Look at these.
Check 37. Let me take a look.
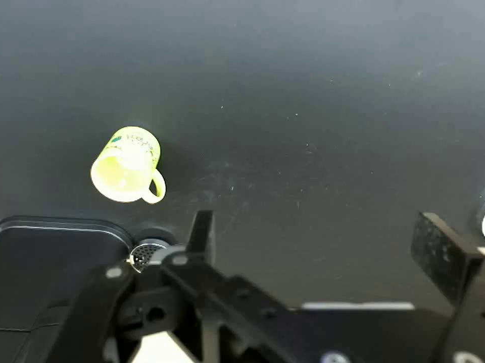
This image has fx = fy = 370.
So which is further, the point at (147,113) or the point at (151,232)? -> the point at (151,232)
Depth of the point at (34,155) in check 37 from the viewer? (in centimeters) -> approx. 64.8 cm
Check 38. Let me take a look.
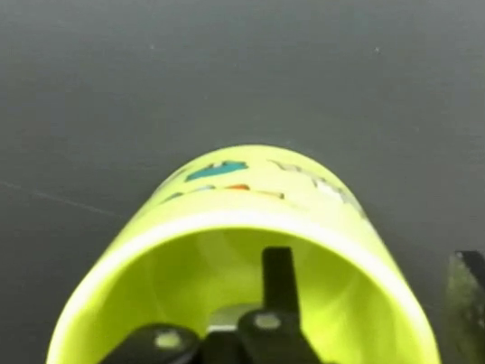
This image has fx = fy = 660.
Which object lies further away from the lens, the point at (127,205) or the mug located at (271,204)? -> the point at (127,205)
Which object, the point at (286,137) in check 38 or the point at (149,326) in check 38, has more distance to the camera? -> the point at (286,137) in check 38
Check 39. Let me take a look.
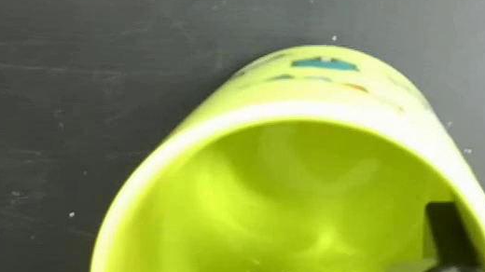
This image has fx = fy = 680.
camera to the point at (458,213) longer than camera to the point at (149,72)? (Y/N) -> N
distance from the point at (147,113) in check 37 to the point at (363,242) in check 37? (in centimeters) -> approx. 49.5 cm
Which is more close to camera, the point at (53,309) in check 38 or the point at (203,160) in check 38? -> the point at (203,160) in check 38
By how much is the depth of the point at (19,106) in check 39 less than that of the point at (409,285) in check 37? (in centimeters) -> 60.4 cm
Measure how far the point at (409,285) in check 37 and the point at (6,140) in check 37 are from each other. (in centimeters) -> approx. 86.1 cm
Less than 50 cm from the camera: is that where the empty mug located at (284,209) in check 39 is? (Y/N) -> Y
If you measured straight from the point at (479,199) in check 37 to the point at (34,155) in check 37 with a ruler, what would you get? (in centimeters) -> approx. 81.6 cm
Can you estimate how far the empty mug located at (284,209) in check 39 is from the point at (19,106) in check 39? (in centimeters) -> approx. 9.0 cm
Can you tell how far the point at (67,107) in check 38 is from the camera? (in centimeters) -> approx. 22.4 cm
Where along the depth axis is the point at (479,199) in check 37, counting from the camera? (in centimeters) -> approx. 69.8 cm
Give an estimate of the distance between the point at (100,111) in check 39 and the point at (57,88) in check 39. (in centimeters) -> approx. 1.5 cm
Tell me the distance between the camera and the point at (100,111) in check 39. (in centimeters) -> approx. 23.2 cm
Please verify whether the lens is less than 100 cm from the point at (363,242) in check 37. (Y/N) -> Y
